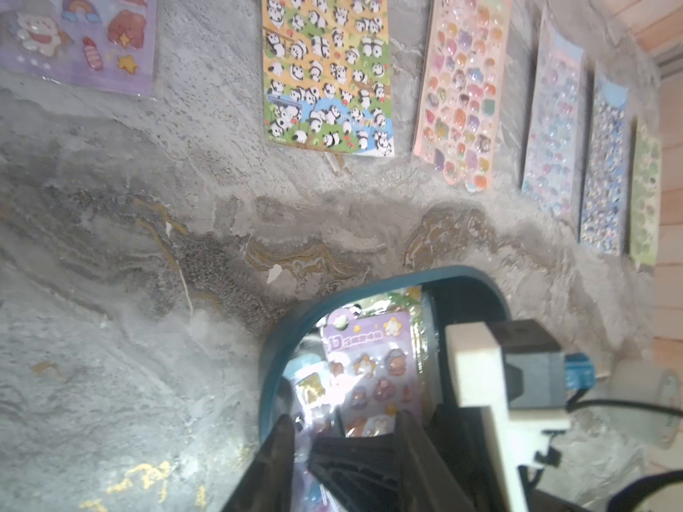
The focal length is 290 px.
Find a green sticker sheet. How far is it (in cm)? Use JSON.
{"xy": [647, 144], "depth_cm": 43.5}
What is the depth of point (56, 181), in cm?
13.4
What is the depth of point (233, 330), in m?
0.17
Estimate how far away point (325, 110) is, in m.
0.20
